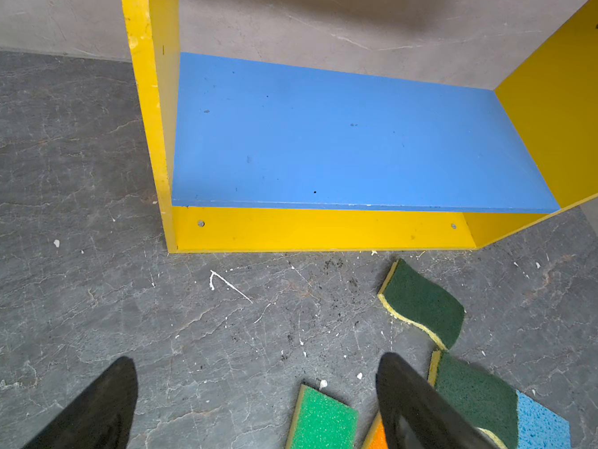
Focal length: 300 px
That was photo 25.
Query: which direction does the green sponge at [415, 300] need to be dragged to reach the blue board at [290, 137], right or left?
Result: left
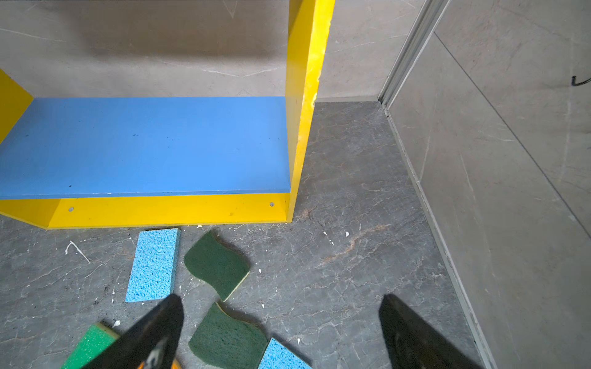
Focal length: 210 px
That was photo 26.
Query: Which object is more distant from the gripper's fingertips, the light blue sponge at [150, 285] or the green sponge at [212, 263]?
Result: light blue sponge
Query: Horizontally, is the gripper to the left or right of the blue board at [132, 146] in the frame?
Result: right
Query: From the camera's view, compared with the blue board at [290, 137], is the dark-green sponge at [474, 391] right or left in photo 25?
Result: right
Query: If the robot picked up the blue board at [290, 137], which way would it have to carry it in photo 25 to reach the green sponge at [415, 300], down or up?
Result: down
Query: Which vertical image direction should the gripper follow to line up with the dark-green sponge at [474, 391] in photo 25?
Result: down
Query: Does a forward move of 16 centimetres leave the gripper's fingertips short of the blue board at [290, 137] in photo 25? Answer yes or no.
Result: yes
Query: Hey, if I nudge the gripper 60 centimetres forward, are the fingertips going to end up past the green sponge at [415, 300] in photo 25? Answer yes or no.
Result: yes
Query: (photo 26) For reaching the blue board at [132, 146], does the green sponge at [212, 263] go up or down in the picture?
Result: up
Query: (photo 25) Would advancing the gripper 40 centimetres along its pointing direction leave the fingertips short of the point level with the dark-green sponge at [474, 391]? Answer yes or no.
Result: no
